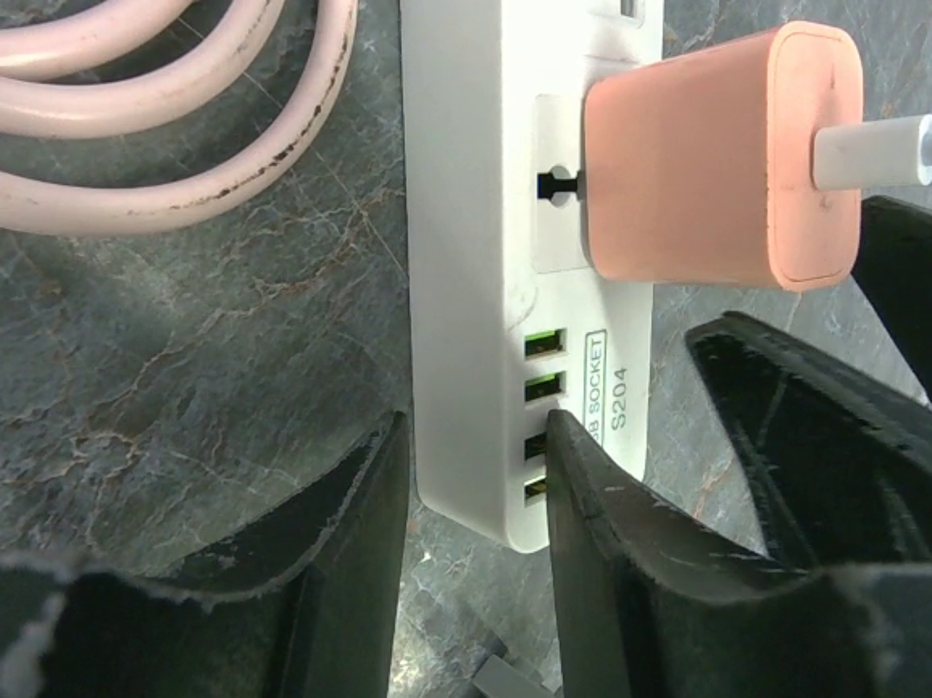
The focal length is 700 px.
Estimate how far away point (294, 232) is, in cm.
13.5
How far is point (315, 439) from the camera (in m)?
0.146
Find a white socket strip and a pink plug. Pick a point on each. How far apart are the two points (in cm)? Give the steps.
White socket strip: pixel (481, 194), depth ≈ 13.3 cm
Pink plug: pixel (721, 153), depth ≈ 11.6 cm
Difference in the image plane ≈ 4.0 cm
Depth difference = 13.3 - 11.6 = 1.7 cm
Total distance = √(difference in the image plane² + depth difference²) = √(4.0² + 1.7²) = 4.3 cm
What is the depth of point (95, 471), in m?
0.118
